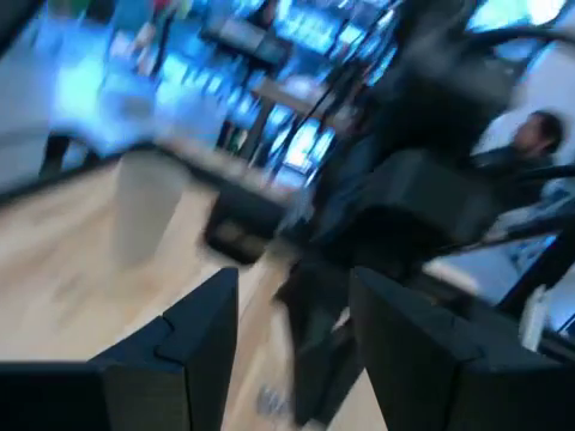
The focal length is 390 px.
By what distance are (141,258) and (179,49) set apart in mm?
3658

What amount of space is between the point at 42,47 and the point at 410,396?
4.465 m

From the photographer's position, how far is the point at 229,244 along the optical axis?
24.3 cm

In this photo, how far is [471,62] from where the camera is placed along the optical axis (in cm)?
21.2

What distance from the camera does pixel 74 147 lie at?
0.617 metres

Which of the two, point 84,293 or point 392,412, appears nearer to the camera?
point 392,412

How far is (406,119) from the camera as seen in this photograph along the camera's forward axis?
0.742 feet

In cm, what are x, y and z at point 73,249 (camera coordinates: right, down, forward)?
(-25.7, 4.1, 44.7)

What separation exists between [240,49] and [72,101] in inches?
60.41

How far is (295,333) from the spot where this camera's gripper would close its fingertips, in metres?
0.116

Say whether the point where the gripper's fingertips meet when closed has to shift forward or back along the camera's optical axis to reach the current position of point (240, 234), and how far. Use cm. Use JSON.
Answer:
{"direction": "forward", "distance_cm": 12.4}

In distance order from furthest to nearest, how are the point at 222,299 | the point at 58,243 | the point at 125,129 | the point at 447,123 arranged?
the point at 125,129, the point at 58,243, the point at 447,123, the point at 222,299

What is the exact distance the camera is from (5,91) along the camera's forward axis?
8.617 feet

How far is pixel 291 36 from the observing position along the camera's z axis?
139.38 inches

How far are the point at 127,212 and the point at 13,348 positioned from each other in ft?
0.593

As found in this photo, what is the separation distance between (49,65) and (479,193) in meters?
4.155

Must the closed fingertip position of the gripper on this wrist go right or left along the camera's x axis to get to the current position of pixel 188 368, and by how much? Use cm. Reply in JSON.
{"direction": "left", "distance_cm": 1.8}

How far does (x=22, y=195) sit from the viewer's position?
48.2 cm

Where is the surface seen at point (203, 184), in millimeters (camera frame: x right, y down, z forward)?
(-162, -58, 730)

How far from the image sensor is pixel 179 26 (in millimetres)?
3587

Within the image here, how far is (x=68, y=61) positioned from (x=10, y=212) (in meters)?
3.914

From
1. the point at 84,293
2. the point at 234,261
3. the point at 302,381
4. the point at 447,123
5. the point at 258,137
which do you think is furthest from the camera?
the point at 258,137

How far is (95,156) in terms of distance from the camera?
0.627 m

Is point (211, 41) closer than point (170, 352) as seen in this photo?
No

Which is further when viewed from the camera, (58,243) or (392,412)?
(58,243)

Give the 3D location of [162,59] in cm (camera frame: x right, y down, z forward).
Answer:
(-120.9, -150.5, 366.1)

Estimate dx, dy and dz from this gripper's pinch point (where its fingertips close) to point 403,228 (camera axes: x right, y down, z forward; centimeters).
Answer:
(5.7, -1.4, 9.6)
